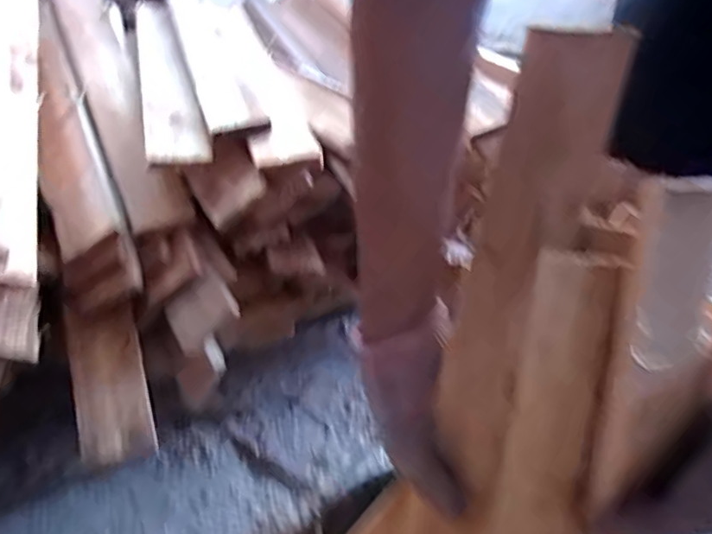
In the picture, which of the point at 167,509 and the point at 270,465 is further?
the point at 270,465

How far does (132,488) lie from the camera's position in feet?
2.264

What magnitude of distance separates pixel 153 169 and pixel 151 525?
40.0 cm

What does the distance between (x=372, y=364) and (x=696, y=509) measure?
21.7 centimetres

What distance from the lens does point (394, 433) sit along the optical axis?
0.407m

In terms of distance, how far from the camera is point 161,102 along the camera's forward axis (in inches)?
25.75

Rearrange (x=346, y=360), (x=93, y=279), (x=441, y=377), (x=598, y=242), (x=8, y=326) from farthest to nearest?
(x=346, y=360)
(x=93, y=279)
(x=8, y=326)
(x=441, y=377)
(x=598, y=242)

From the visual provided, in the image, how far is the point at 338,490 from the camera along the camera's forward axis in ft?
2.428

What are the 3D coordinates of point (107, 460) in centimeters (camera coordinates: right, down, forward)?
(-21.6, 16.8, 50.5)

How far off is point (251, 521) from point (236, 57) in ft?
1.872

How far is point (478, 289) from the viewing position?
1.351 feet

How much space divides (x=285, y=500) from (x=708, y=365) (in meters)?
0.503

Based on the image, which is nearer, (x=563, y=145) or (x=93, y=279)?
(x=563, y=145)

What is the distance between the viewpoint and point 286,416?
0.818m

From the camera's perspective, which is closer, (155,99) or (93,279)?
(93,279)

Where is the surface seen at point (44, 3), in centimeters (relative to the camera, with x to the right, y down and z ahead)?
(-41.2, -34.6, 76.9)

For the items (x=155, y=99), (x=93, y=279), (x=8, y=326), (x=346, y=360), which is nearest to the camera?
(x=8, y=326)

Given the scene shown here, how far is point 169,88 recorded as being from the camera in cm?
68.9

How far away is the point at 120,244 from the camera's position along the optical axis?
1.815 feet

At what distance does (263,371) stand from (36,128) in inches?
17.60

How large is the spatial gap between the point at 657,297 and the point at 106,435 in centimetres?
43.8

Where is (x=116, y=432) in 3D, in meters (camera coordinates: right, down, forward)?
(-0.212, 0.146, 0.513)

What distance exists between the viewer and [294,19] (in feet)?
3.088
